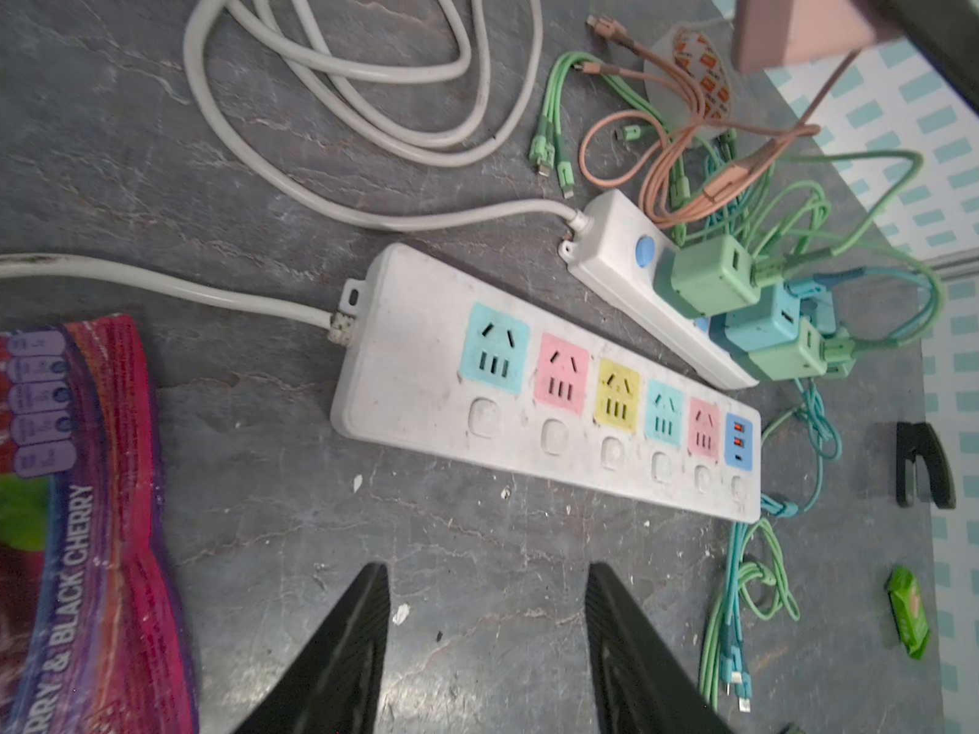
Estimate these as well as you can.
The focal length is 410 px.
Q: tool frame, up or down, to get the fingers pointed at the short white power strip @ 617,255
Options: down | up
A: up
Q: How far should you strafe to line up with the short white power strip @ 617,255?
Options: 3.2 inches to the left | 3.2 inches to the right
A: 3.2 inches to the right
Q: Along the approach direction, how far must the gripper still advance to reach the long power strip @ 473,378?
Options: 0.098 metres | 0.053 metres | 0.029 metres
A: 0.098 metres
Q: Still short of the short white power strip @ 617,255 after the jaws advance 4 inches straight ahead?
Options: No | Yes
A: Yes
